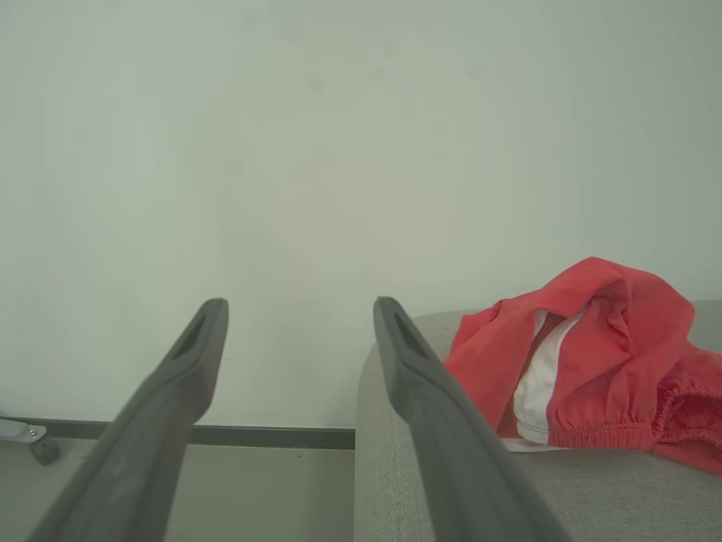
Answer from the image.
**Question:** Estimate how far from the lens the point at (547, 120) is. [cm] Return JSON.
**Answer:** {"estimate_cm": 47.1}

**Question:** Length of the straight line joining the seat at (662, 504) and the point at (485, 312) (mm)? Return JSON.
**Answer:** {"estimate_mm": 192}

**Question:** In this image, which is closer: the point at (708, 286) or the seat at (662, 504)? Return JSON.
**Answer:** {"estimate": "seat at (662, 504)"}

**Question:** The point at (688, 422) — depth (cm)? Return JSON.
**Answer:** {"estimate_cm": 25.9}

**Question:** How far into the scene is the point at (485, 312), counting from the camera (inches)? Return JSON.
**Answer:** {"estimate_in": 14.9}

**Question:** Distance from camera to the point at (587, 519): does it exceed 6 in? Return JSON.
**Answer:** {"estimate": true}

